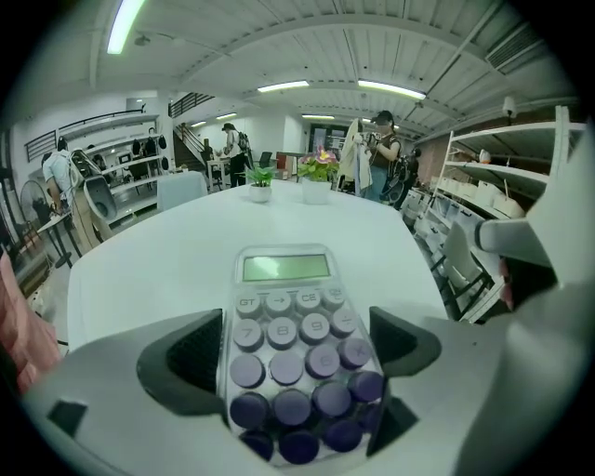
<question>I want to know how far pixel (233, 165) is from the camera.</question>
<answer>Maybe 270.1 cm.</answer>
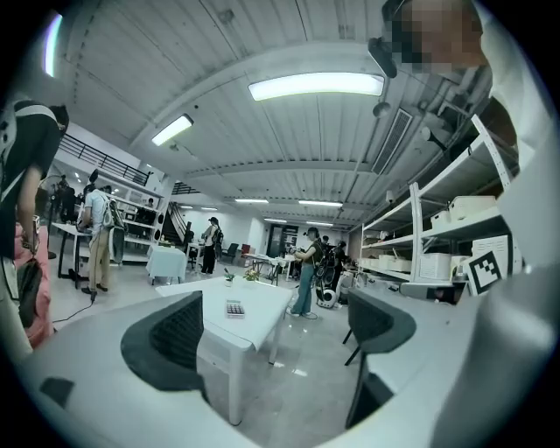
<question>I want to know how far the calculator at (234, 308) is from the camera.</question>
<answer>Maybe 56.9 cm.</answer>
